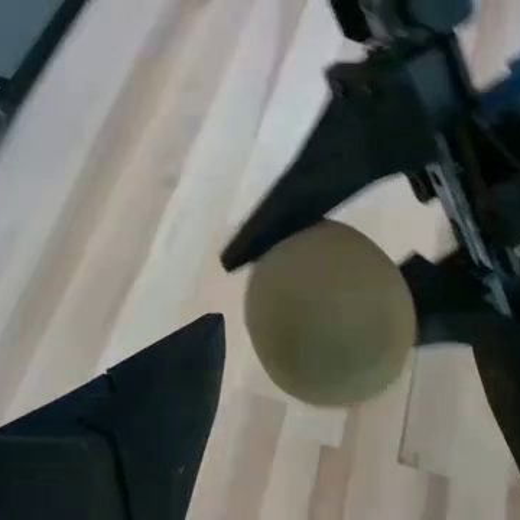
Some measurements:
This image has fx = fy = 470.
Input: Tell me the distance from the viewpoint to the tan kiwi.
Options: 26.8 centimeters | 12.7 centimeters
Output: 12.7 centimeters
